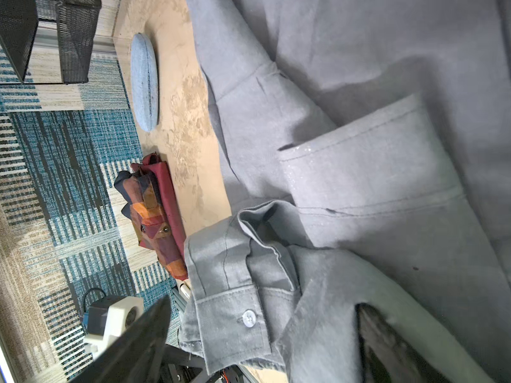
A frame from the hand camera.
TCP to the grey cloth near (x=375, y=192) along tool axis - 1.7 inches
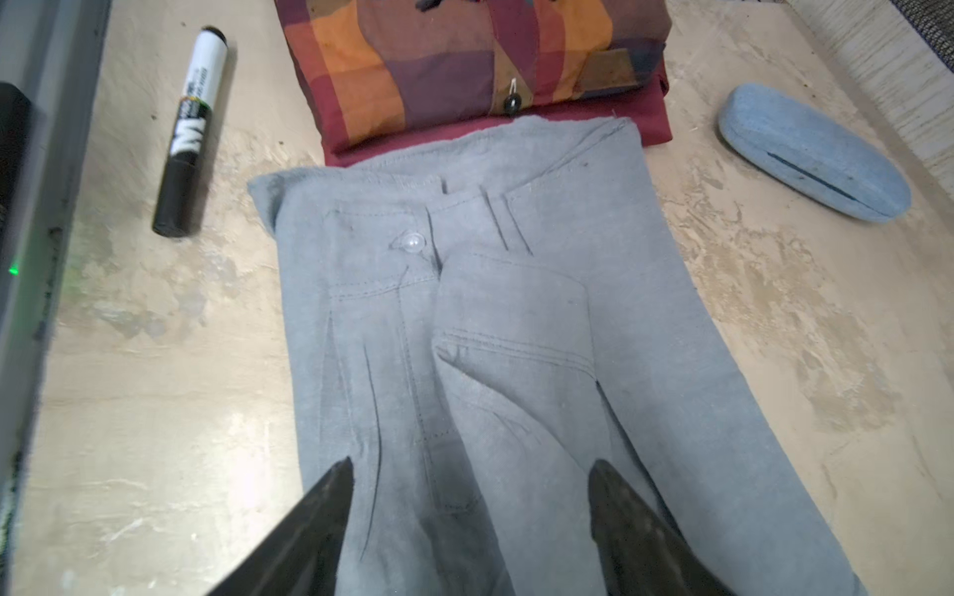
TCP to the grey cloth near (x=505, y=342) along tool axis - 2.6 inches
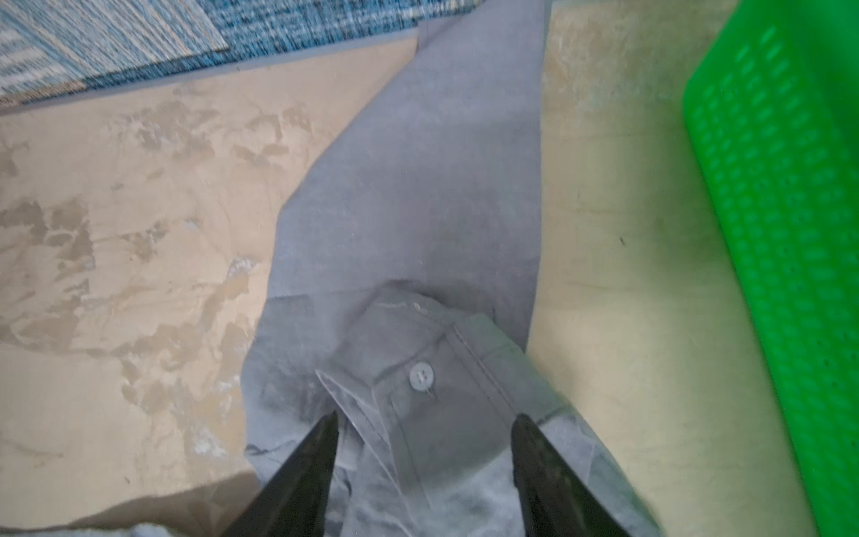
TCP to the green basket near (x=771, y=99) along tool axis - 3.0 inches
